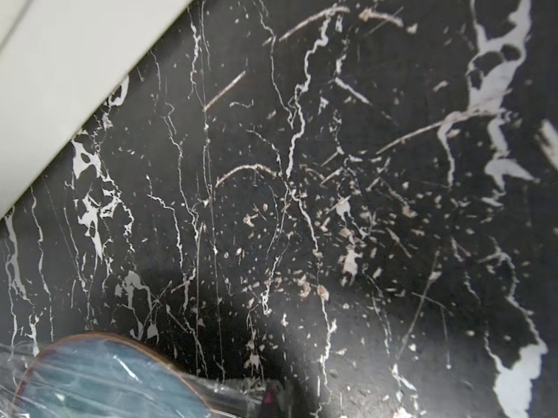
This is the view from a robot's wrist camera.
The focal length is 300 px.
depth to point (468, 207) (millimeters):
106
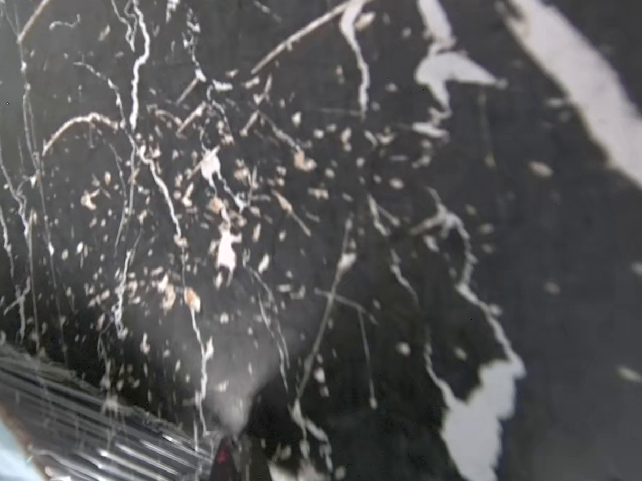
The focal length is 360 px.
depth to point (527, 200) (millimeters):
81
